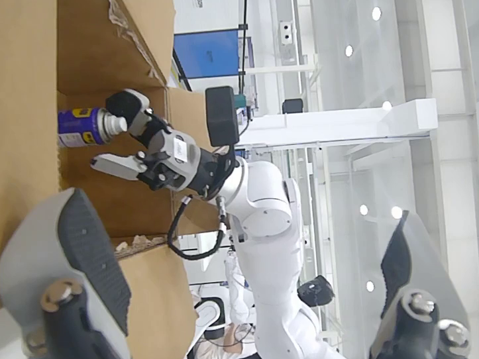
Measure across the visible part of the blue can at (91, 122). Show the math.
Physical span ≈ 4.4 cm
Edges: (91, 108), (93, 145)
Span in the image = √((93 − 91)² + (145 − 108)²) = 37 px
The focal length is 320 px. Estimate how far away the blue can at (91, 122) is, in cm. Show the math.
Distance = focal length × physical span ÷ span in the image = 320 × 4.4 ÷ 37 = 38.1 cm
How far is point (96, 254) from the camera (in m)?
0.099
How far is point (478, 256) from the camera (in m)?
4.618
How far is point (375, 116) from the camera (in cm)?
511.9
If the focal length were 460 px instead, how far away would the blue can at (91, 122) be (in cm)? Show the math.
Distance = focal length × physical span ÷ span in the image = 460 × 4.4 ÷ 37 = 54.7 cm
